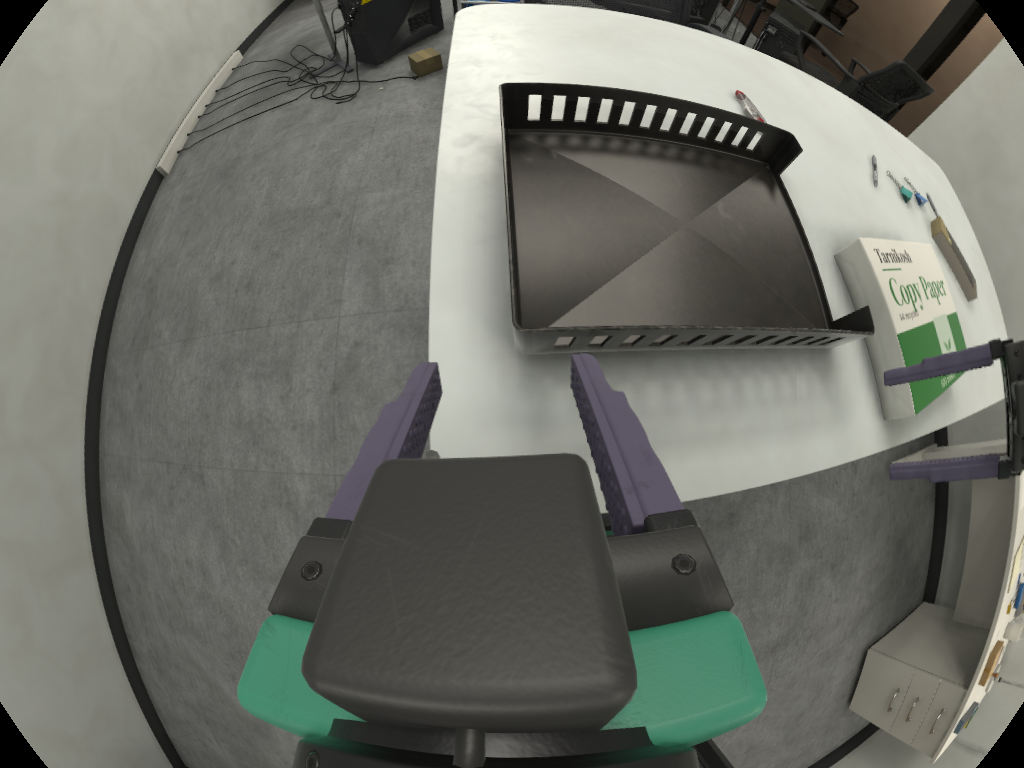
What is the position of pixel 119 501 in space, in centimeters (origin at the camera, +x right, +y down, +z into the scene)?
(-183.9, 55.1, 91.0)

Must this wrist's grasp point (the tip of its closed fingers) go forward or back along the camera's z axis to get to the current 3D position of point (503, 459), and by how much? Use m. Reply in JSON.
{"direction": "back", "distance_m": 0.119}

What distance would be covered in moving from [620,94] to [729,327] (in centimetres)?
25.2

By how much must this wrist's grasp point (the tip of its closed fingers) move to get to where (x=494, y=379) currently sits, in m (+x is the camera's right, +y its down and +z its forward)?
(-0.010, 0.001, 0.102)

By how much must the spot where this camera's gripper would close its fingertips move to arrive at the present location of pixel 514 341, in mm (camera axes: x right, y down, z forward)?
(5, -25, 85)

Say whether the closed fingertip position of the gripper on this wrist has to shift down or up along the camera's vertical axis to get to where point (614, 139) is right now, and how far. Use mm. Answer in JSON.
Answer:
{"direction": "up", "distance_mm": 256}

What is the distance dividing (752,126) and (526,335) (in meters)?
0.37

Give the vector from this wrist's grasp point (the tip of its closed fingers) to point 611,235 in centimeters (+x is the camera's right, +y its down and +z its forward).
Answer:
(9.0, -12.5, 12.3)

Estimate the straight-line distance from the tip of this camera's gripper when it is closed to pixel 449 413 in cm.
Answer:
11.0

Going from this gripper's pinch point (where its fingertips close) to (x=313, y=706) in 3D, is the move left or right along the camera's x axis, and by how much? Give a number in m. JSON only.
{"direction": "left", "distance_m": 0.025}

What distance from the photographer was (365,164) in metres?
1.19

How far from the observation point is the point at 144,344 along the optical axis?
1047 millimetres

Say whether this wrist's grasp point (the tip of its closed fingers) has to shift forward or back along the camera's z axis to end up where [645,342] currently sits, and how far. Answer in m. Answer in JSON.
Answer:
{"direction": "forward", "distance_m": 0.077}

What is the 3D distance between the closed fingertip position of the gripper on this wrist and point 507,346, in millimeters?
110

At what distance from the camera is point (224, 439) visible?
0.99 m

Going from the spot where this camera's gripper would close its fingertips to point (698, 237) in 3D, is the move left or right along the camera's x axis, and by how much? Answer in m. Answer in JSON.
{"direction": "right", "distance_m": 0.180}

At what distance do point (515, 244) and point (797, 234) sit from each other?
330 mm

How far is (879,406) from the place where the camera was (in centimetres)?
27.1

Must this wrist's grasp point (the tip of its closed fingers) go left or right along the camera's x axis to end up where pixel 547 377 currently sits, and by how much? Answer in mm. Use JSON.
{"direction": "right", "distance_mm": 30}

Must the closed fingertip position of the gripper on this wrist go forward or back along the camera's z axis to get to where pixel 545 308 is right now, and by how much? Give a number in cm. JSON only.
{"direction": "forward", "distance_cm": 10.9}
